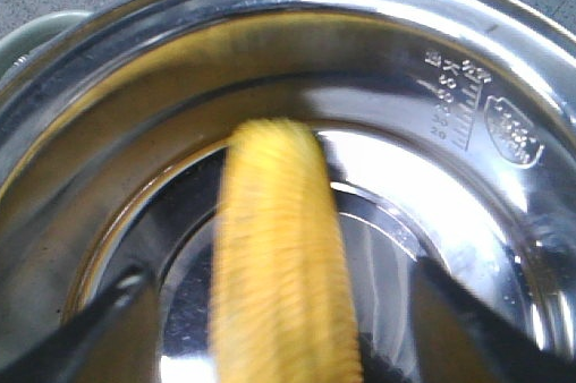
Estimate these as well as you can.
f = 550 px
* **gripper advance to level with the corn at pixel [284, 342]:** 0.040 meters
